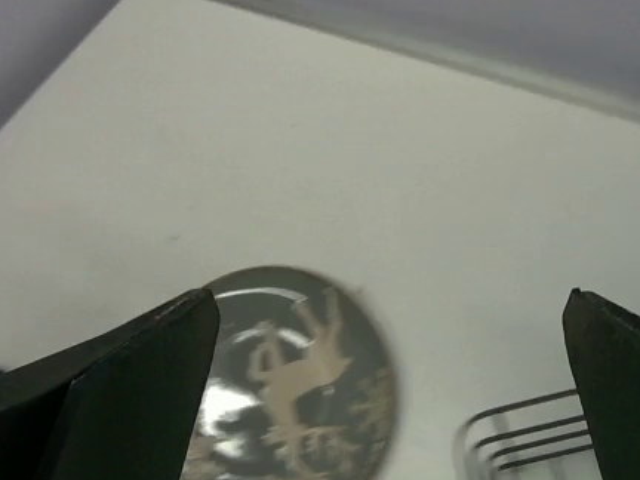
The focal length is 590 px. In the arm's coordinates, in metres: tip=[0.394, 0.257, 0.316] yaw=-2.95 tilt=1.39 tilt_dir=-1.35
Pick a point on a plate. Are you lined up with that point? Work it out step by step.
Plate: pixel (294, 427)
Going straight down, the gripper lands at: (449, 469)
Error right in the picture ≈ -0.115 m
Error up in the picture ≈ 0.031 m
Picture right, in the arm's axes = (cos(yaw), sin(yaw)) = (cos(-2.95), sin(-2.95)) = (-0.982, -0.190)
Picture up, in the arm's axes = (-sin(yaw), cos(yaw)) = (0.190, -0.982)
Move = error right × picture right + error up × picture up = -0.115 × (-0.982, -0.190) + 0.031 × (0.190, -0.982) = (0.119, -0.009) m
Target = tip + move = (0.394, 0.257) + (0.119, -0.009) = (0.513, 0.248) m
Distance to move = √(0.119² + (-0.009)²) = 0.119 m
Lined up (within 0.02 m)? 0.119 ≥ 0.02, so no
